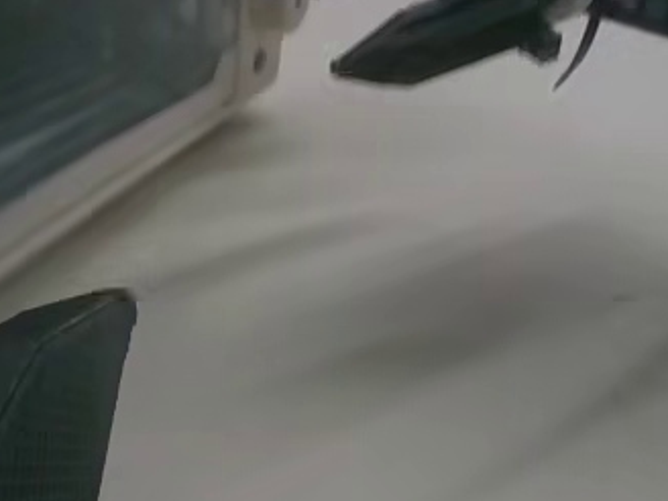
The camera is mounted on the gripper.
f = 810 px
Input: In the actual world, point x=381, y=416 is how far from point x=257, y=361 in cm?
Output: ~5.1 centimeters
Input: Which is closer to where the photo was taken from, point x=347, y=440 or point x=155, y=284?
Output: point x=347, y=440
Input: distance from point x=1, y=337 to point x=155, y=284 in cm?
Output: ~25.5 centimeters
Input: How far is point x=257, y=361 from where the picture was taken in cm?
Output: ~30.1 centimeters
Input: Point x=56, y=196 further away than point x=1, y=337?
Output: yes
